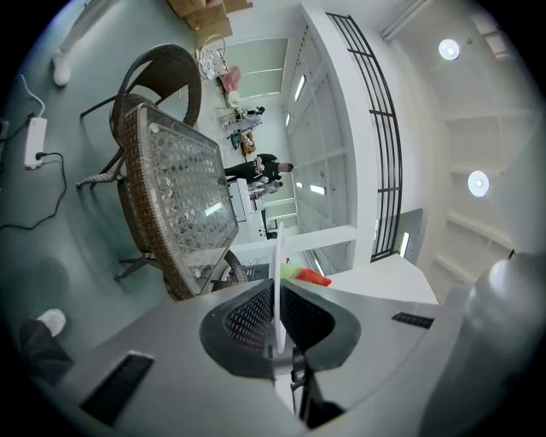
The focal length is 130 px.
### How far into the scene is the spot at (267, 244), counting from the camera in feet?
~6.9 feet

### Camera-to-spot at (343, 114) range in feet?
~5.0 feet

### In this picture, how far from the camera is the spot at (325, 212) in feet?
~12.9 feet

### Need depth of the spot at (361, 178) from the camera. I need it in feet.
~5.7 feet

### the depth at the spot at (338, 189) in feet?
~9.5 feet

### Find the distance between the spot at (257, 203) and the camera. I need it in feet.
~21.0 feet

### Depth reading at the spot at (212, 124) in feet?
~8.7 feet

